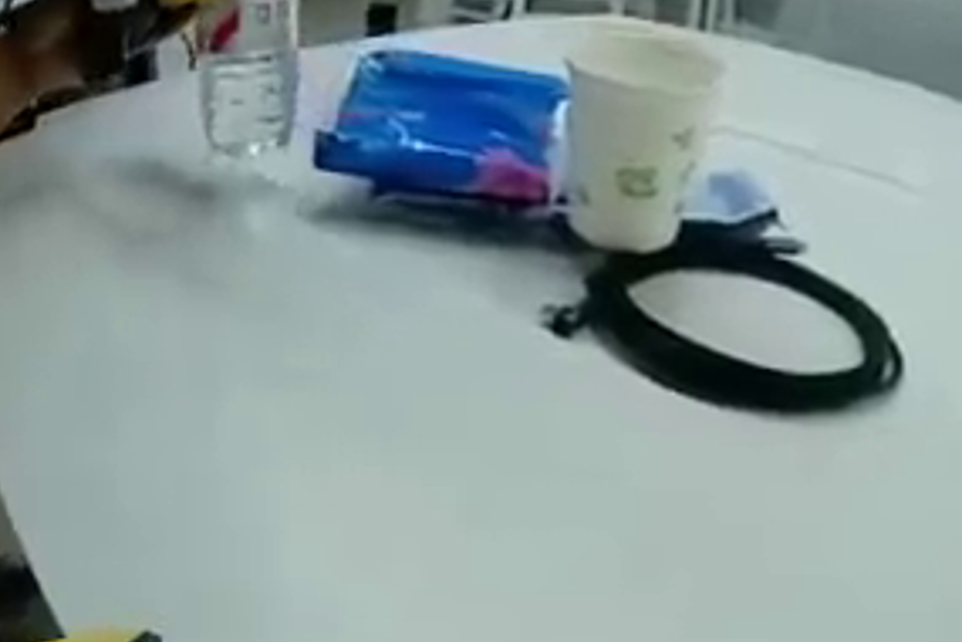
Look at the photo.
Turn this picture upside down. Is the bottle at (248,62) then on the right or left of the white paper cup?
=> Right.
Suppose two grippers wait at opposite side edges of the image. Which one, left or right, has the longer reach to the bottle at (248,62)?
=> Right.
